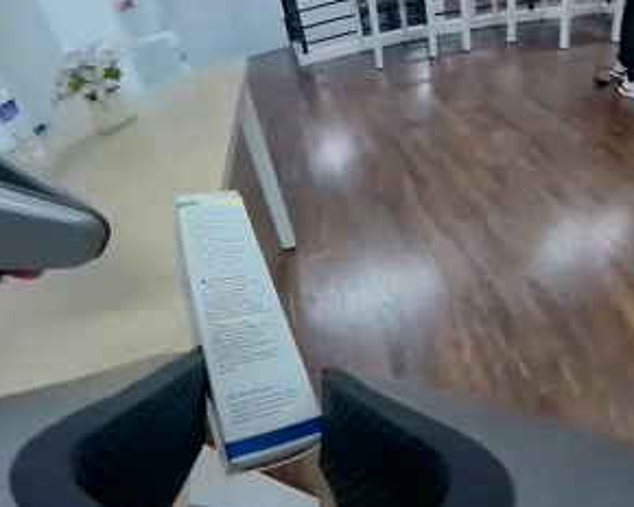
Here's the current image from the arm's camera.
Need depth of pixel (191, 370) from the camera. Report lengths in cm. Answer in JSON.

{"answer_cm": 9.9}

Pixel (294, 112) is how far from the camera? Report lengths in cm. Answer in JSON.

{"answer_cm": 231.2}

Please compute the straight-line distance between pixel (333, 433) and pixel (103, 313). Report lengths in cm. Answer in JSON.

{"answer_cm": 22.6}

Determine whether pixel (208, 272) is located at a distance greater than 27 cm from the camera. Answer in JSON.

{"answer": false}

